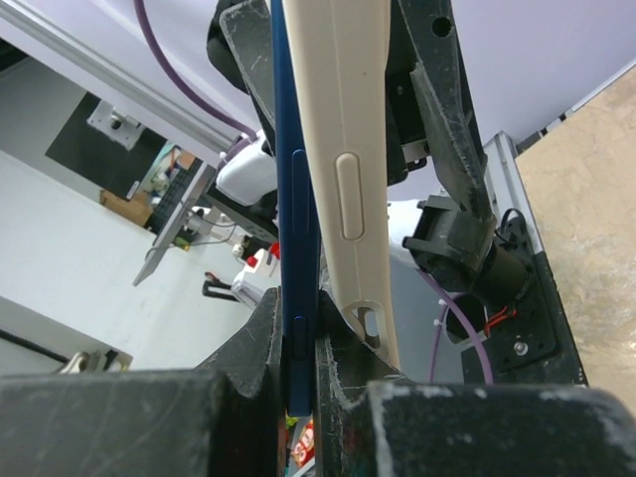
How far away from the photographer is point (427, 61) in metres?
0.17

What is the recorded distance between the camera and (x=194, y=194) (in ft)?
3.76

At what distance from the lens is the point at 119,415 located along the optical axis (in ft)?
0.10

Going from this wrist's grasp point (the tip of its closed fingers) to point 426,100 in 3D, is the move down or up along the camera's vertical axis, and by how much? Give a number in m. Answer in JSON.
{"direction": "up", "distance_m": 0.081}

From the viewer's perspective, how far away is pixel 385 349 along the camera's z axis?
10.6 centimetres

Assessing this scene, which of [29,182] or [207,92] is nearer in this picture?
[207,92]

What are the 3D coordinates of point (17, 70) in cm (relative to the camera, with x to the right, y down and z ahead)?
(-221.5, -124.0, 308.6)

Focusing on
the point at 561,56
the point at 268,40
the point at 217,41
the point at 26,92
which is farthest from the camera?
the point at 26,92

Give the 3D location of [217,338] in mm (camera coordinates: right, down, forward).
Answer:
(-657, 648, 2770)

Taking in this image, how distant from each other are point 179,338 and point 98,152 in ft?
5.88

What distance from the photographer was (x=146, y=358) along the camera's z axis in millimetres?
2439

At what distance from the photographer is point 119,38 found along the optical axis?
2.491 feet

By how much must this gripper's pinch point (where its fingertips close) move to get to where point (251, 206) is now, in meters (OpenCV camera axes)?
(-0.077, -0.069, 0.392)

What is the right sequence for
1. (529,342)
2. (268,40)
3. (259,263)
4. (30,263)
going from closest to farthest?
(268,40) → (529,342) → (259,263) → (30,263)

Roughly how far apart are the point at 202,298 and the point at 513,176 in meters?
2.55

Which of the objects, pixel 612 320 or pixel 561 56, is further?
pixel 561 56

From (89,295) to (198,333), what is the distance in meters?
0.68

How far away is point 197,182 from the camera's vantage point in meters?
1.13

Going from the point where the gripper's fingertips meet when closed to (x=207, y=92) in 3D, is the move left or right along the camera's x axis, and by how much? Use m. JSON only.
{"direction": "left", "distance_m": 0.205}

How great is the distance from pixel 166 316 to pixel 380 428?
9.300ft

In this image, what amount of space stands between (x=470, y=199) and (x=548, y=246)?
1.353 ft

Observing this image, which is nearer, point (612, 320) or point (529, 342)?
point (612, 320)

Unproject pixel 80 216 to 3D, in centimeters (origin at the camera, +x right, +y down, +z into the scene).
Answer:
(-152.7, -14.4, 271.5)

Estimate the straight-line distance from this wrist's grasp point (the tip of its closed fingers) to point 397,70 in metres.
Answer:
0.12

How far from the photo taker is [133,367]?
7.780 feet

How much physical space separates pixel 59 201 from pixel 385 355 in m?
3.08

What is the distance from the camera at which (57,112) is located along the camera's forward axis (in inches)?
120.37
